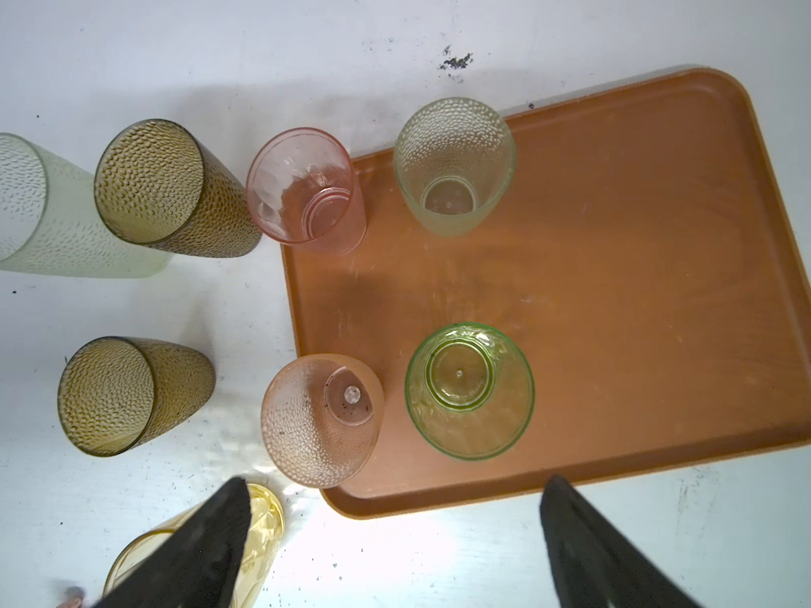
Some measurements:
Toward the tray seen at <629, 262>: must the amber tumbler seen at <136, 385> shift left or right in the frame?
right
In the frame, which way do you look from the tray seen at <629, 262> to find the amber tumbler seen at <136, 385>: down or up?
down
